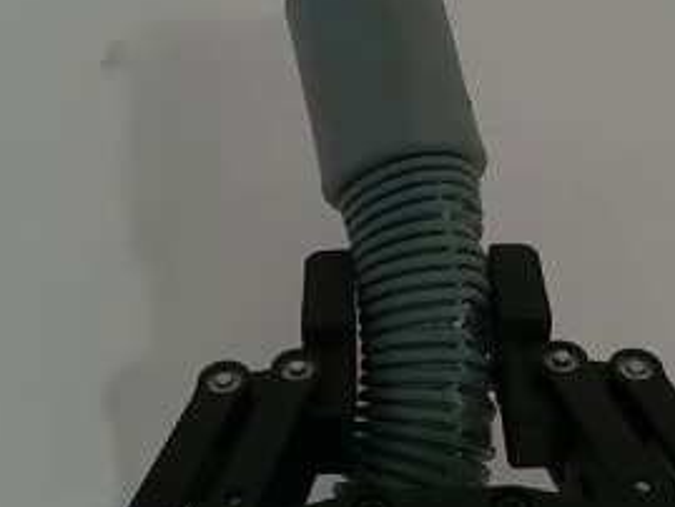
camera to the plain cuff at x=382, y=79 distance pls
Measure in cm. About 17.3 cm.
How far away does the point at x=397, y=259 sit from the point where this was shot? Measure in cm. About 16.5 cm.
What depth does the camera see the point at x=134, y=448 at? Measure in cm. Roughly 20.9 cm.
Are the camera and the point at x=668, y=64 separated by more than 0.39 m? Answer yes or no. no
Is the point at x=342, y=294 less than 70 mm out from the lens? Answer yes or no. no
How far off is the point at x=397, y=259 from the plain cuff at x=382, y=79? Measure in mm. About 33 mm.
